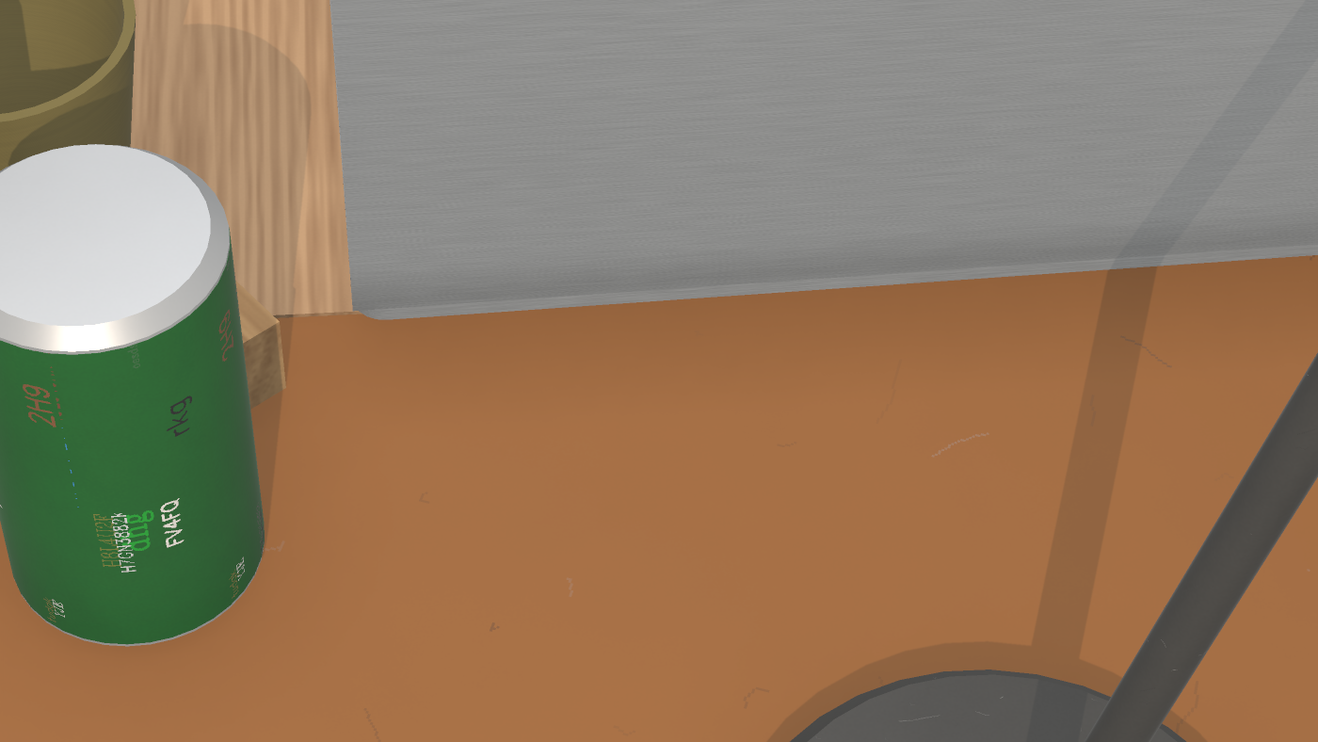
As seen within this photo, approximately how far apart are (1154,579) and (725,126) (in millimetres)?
174

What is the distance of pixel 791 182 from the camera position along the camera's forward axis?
716mm

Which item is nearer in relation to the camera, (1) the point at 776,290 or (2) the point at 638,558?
(2) the point at 638,558

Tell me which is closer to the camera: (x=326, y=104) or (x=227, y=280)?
(x=227, y=280)

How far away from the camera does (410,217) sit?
0.712 m

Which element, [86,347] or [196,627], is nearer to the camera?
[86,347]

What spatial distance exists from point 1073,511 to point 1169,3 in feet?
0.558

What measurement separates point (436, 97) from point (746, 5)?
79 mm

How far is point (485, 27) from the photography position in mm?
607

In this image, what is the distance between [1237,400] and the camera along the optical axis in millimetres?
778

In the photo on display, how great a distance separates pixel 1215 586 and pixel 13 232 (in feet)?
0.931

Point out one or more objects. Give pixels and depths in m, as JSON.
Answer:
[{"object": "can", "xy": [122, 397], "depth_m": 0.634}]

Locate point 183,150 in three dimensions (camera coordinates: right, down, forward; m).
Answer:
(-0.142, -0.066, 0.826)

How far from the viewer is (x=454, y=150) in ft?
2.204

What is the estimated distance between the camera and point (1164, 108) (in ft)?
2.275

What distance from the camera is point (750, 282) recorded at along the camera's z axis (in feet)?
2.585

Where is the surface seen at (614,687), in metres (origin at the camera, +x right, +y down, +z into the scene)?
(-0.011, 0.081, 0.707)

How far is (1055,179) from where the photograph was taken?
0.734 metres
